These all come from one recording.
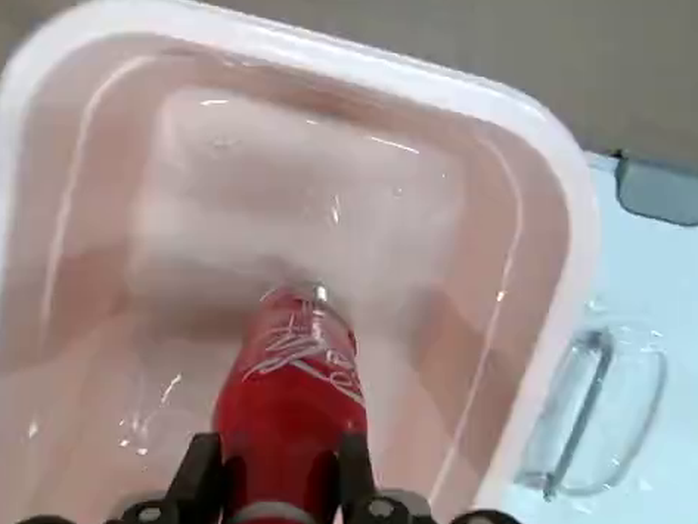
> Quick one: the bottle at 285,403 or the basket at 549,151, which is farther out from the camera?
Checking the basket at 549,151 against the bottle at 285,403, the farther from the camera turns out to be the basket.
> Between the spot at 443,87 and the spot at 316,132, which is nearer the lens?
Of the spot at 316,132 and the spot at 443,87, nearest the camera position is the spot at 443,87.
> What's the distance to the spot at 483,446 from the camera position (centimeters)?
From the look of it, the spot at 483,446 is 25.9 cm from the camera.
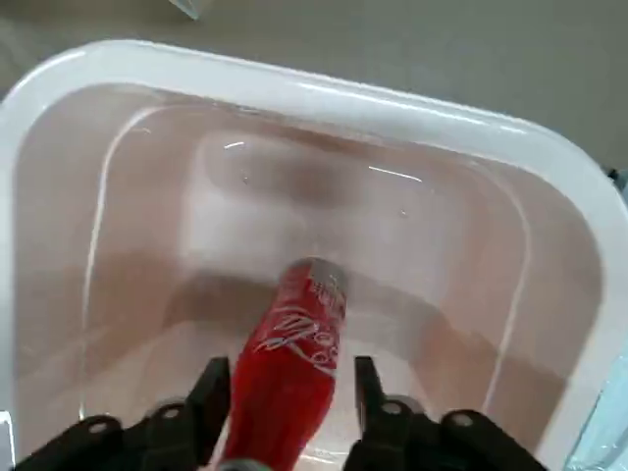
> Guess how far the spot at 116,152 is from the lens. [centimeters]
The z-distance from the camera to the spot at 116,152 is 18.4 cm.
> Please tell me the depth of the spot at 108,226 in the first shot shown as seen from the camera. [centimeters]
The picture puts the spot at 108,226 in the first shot shown at a depth of 32.0 cm.
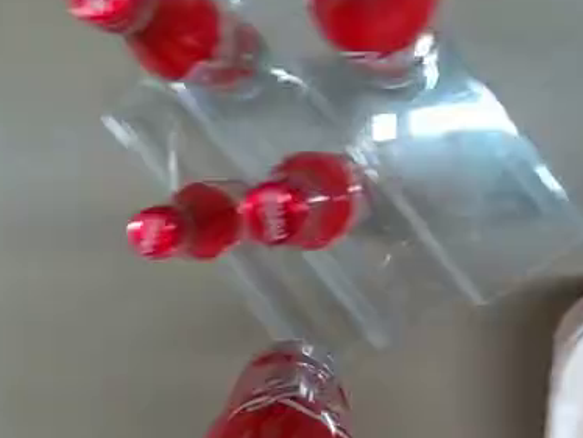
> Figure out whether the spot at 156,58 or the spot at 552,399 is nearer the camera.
Of the spot at 552,399 and the spot at 156,58, the one in front from the camera's view is the spot at 156,58.
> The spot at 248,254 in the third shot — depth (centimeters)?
The z-distance from the camera to the spot at 248,254 in the third shot is 52.9 cm.
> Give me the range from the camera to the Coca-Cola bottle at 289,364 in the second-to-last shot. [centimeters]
The Coca-Cola bottle at 289,364 in the second-to-last shot lies at roughly 16.4 cm from the camera.
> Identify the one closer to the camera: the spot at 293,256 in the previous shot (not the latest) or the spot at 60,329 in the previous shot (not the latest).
Depth-wise, of the spot at 293,256 in the previous shot (not the latest) and the spot at 60,329 in the previous shot (not the latest), the nearer is the spot at 60,329 in the previous shot (not the latest).
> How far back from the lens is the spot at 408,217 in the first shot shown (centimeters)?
The distance between the camera and the spot at 408,217 in the first shot shown comes out to 35.6 cm.
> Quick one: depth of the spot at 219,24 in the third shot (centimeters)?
The spot at 219,24 in the third shot has a depth from the camera of 32.2 cm.
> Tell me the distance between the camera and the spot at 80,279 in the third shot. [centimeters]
The estimated depth of the spot at 80,279 in the third shot from the camera is 57.0 cm.
